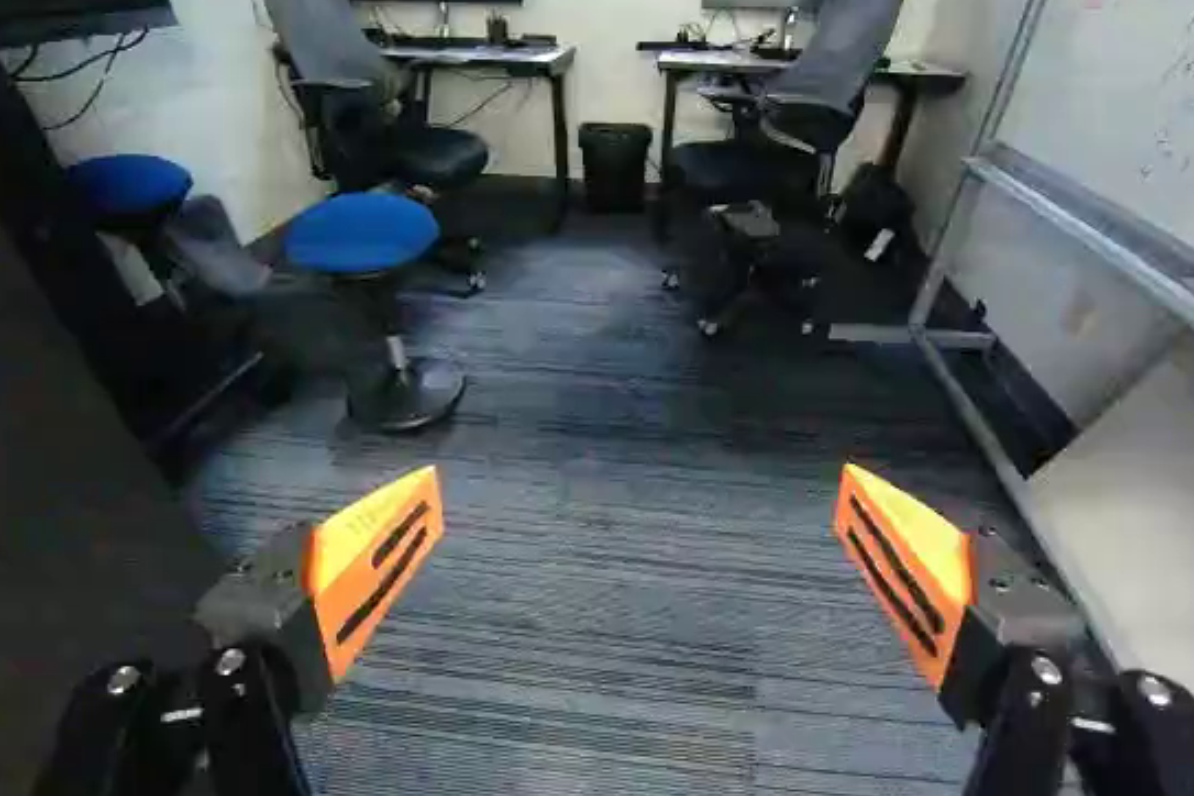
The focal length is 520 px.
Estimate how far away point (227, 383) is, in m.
1.347
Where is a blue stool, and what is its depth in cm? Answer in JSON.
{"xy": [352, 240], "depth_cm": 112.4}
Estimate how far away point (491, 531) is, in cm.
119.6
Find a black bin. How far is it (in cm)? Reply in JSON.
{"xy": [616, 148], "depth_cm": 260.0}
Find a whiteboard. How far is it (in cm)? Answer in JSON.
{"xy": [1164, 89], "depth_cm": 88.1}
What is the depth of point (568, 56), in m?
2.445
